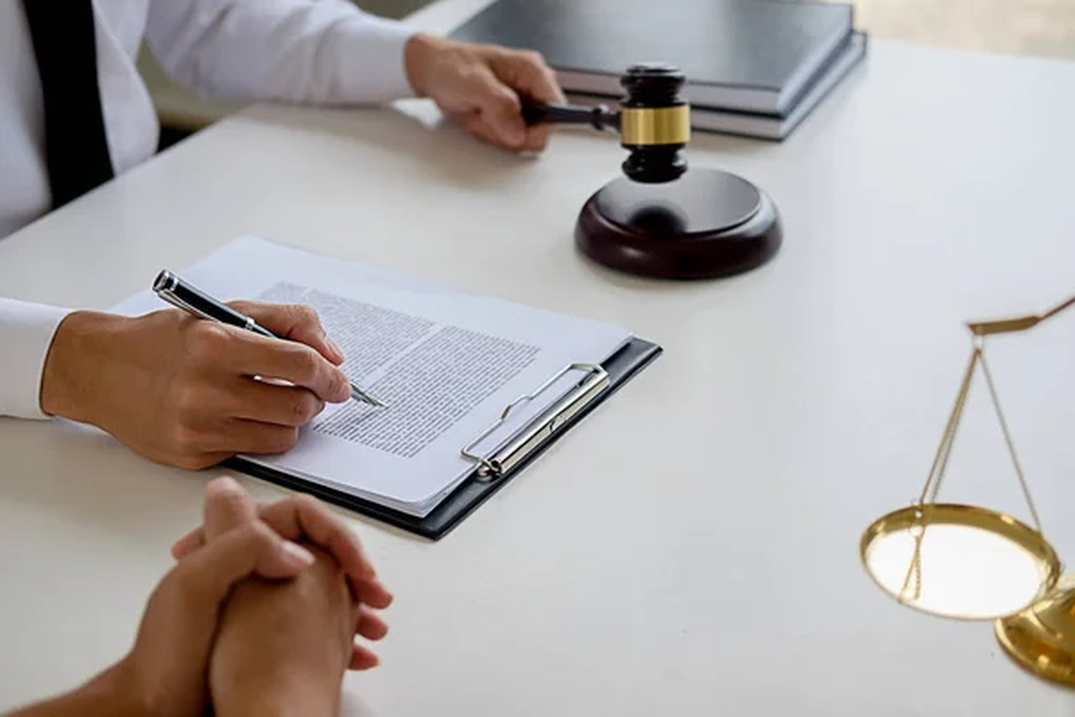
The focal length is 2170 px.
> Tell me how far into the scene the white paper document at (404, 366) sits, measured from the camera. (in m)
1.27
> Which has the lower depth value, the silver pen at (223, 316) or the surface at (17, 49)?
silver pen at (223, 316)
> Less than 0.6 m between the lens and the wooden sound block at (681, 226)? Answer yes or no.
no
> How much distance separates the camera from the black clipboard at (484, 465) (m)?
1.17
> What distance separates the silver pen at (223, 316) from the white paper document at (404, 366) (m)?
0.12
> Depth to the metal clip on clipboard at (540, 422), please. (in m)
1.20
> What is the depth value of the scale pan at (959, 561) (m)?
1.05
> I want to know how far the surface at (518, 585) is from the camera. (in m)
1.10
